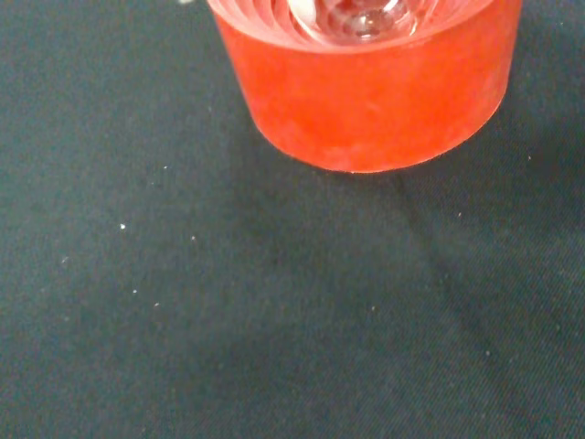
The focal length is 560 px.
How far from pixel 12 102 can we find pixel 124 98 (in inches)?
1.97

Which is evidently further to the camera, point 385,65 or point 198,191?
point 198,191

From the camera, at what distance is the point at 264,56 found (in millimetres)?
152

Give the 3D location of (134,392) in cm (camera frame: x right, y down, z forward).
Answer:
(-4.4, 4.7, 15.4)

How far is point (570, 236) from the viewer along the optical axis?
0.155 m

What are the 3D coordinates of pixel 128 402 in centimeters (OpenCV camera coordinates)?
(-4.5, 4.9, 15.2)

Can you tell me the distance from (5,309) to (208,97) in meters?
0.101

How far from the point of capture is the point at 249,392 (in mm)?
148

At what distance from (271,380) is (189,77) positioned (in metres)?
0.126

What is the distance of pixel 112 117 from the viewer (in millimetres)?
215

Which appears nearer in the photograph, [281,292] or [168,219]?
[281,292]

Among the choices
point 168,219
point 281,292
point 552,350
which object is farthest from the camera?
point 168,219

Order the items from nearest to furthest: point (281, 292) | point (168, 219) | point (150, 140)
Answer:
point (281, 292), point (168, 219), point (150, 140)

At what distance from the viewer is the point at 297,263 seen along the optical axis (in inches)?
6.53

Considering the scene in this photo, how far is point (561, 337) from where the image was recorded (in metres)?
0.141

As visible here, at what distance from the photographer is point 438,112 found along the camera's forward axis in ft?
0.530

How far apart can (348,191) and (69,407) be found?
0.102 meters

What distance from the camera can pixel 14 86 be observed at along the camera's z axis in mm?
236

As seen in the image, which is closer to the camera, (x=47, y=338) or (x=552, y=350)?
(x=552, y=350)

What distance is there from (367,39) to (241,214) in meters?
0.068

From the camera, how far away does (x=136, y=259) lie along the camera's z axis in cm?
17.7

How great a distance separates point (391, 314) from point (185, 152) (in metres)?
0.094

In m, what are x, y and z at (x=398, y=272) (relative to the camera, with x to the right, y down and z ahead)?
(0.030, 0.015, 0.158)
